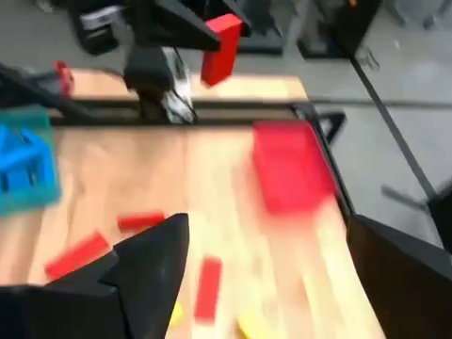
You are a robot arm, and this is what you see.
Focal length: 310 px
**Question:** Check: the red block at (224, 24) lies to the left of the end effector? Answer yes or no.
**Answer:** Yes.

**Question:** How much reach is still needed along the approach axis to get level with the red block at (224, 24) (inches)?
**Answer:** Approx. 6.8 in.

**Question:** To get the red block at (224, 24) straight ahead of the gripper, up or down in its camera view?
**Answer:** Up.

